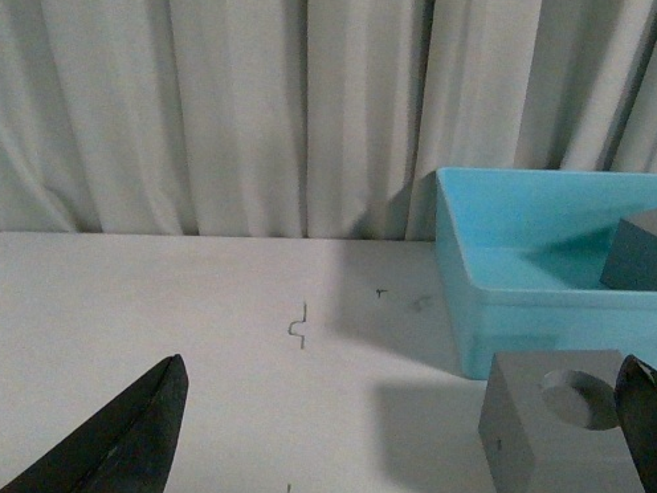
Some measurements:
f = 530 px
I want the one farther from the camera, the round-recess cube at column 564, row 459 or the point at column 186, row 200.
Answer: point at column 186, row 200
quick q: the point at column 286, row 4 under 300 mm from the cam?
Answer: nope
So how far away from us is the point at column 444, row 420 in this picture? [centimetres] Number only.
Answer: 41.7
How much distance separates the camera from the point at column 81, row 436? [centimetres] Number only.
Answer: 7.6
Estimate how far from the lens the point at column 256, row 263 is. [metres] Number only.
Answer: 0.608
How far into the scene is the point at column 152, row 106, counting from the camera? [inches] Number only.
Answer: 22.3
